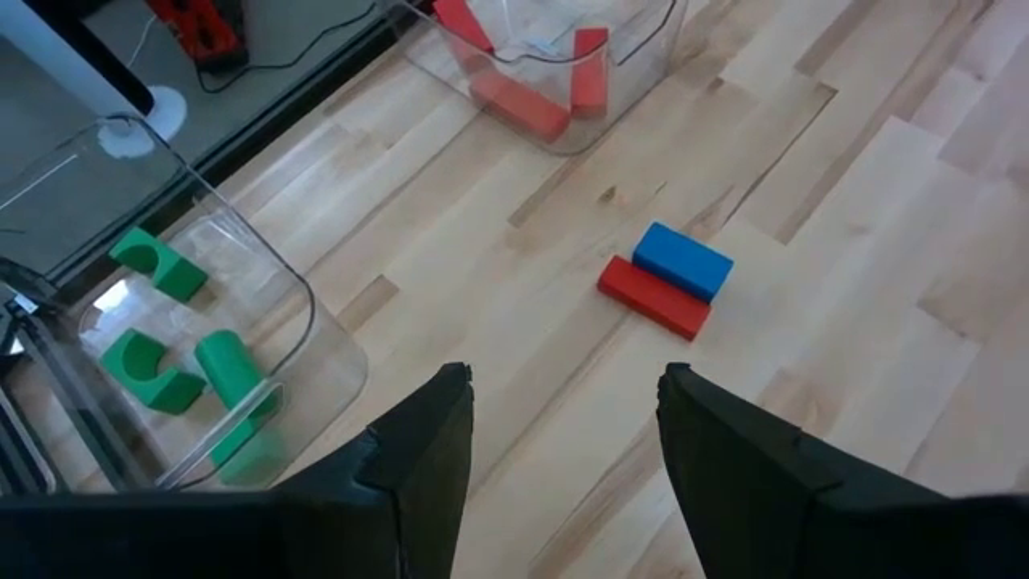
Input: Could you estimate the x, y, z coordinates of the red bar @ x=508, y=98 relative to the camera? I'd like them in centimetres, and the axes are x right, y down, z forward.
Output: (-0.9, -16.4, 43.7)
